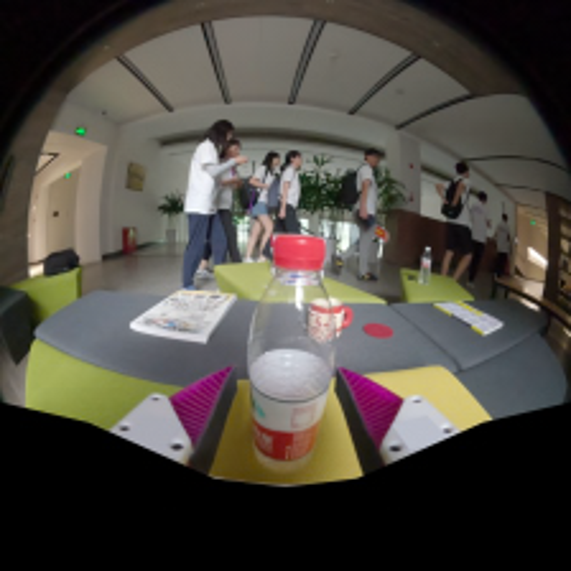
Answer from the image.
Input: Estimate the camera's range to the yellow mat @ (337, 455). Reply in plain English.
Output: 19.7 cm, roughly.
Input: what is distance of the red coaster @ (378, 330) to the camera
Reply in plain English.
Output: Roughly 60.4 cm.
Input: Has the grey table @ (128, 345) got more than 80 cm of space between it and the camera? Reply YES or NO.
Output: NO
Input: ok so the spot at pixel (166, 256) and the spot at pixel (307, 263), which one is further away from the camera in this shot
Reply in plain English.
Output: Probably the spot at pixel (166, 256).
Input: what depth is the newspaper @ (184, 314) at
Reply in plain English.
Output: Its depth is about 60.4 cm.
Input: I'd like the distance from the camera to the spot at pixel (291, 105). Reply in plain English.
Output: Its depth is about 314.1 cm.
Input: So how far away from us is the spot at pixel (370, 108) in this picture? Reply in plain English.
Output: The spot at pixel (370, 108) sits about 282.0 cm away.
